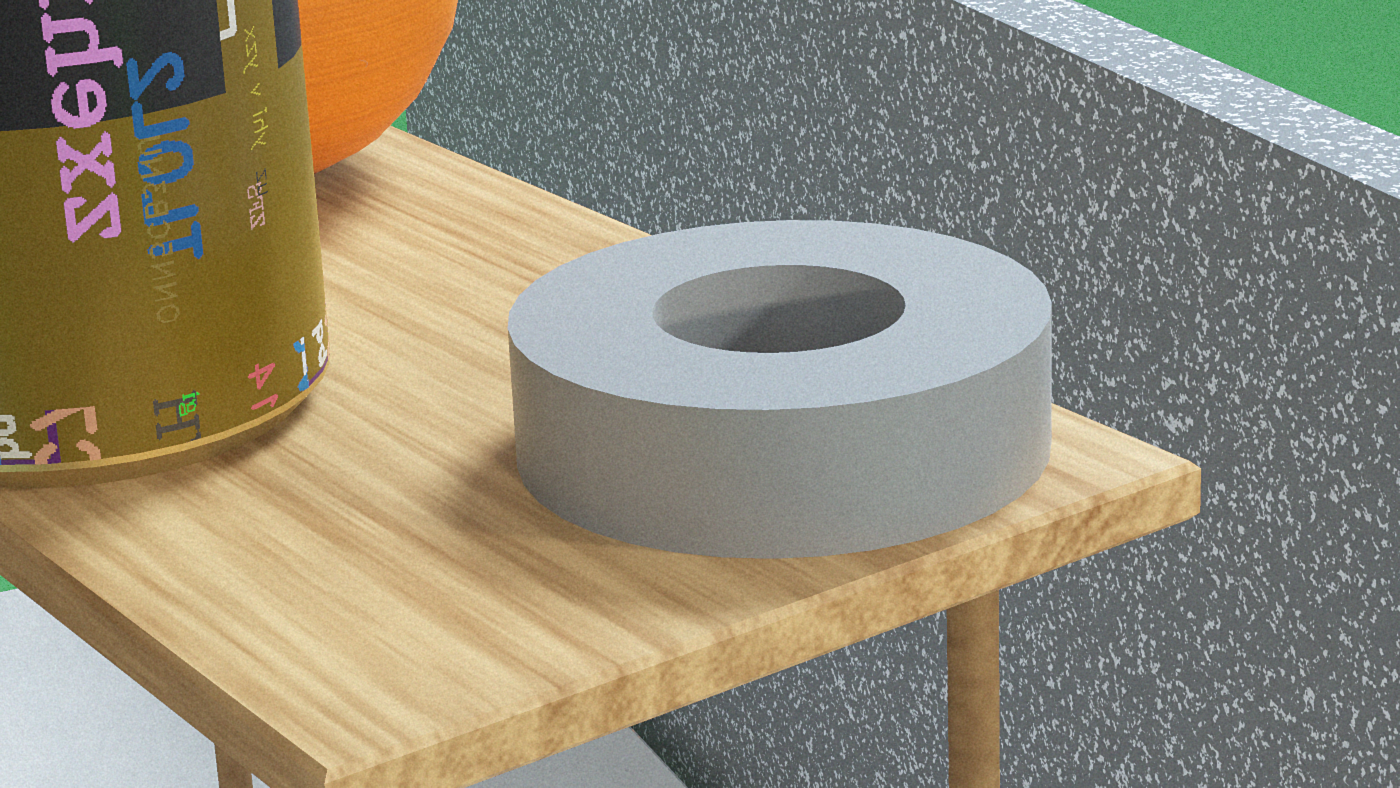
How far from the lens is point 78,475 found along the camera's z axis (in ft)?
1.280

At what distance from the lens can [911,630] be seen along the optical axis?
699 millimetres

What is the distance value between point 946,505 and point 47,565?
0.109 meters

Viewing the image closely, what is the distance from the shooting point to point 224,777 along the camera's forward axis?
635 millimetres

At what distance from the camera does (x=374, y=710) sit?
33.2cm

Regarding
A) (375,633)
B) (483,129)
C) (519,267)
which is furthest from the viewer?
(483,129)

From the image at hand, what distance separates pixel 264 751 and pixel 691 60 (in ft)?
1.453

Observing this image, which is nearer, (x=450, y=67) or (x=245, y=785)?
(x=245, y=785)

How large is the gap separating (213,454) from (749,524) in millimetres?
78

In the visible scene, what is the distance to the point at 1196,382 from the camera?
56.4 centimetres

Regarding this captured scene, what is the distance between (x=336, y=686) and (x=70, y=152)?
0.080 m

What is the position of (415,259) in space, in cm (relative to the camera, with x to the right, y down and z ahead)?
(-4.3, -2.1, 47.0)

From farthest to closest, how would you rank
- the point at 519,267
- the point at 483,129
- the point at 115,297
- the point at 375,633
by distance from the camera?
1. the point at 483,129
2. the point at 519,267
3. the point at 115,297
4. the point at 375,633

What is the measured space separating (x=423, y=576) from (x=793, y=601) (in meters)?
0.045

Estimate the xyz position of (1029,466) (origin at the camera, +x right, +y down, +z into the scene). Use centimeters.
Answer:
(4.1, 0.9, 37.9)

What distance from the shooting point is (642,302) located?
392mm

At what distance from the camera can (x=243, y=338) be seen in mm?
394

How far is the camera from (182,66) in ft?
1.236

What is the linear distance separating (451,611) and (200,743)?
20.64 inches

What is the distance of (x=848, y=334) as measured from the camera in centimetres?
40.4

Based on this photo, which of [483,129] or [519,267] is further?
[483,129]

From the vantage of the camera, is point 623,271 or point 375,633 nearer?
point 375,633

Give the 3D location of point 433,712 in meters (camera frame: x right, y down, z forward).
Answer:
(-0.029, 0.034, 0.331)
